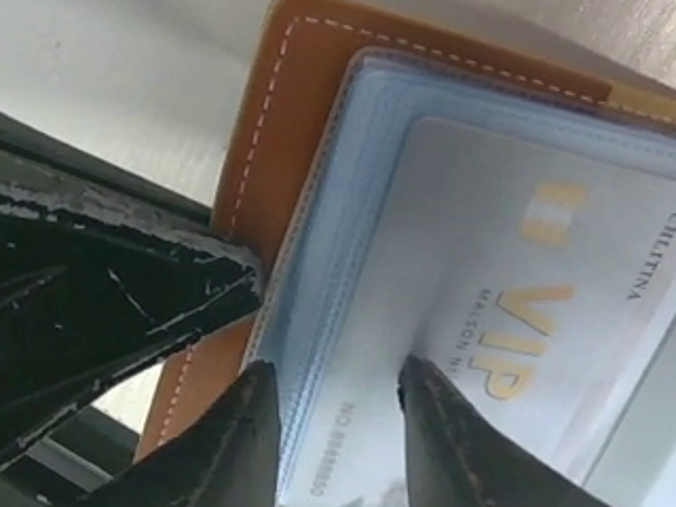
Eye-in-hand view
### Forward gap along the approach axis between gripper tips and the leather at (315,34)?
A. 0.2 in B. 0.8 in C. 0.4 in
B

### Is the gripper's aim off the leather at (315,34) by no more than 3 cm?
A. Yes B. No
B

